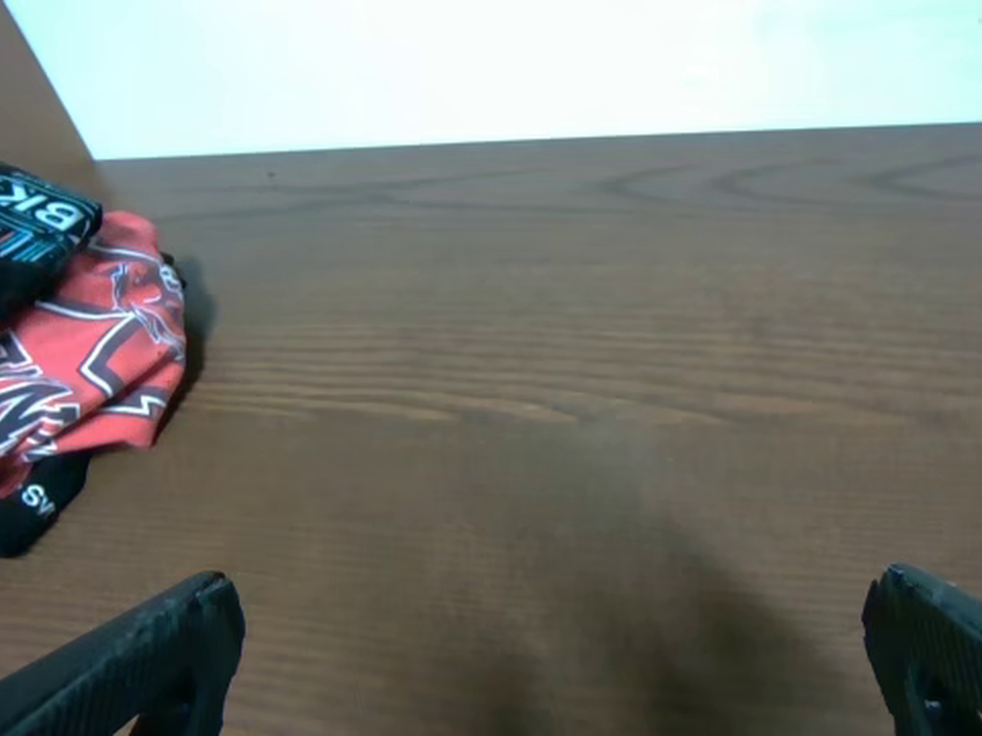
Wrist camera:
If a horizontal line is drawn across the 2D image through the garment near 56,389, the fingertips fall below it.
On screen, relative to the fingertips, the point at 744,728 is lower.
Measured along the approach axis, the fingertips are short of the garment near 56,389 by 19.9 cm.
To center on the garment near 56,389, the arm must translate left.
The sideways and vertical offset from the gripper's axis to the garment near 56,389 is 23.2 cm to the left and 7.1 cm down.
